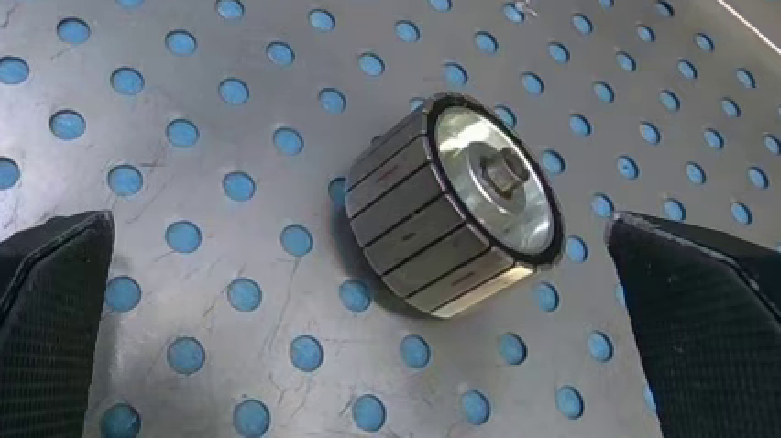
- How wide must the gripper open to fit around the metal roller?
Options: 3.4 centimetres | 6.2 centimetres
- 3.4 centimetres
